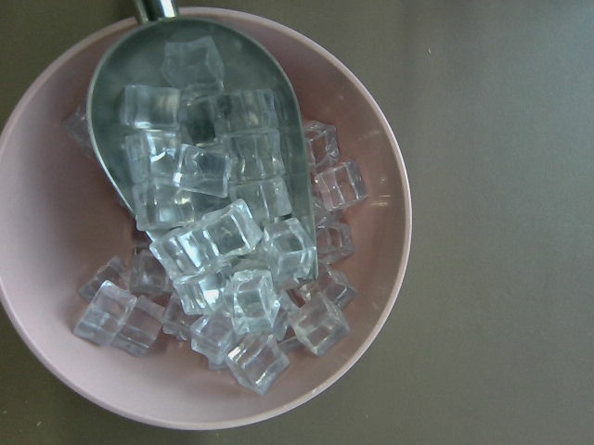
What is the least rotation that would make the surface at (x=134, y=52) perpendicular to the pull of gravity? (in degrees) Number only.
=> 78
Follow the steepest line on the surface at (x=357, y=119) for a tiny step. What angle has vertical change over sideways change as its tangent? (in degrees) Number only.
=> 79
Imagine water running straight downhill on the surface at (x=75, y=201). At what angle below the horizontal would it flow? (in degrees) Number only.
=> 71
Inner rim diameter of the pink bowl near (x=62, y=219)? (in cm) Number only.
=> 19.2
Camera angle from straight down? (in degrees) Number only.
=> 4
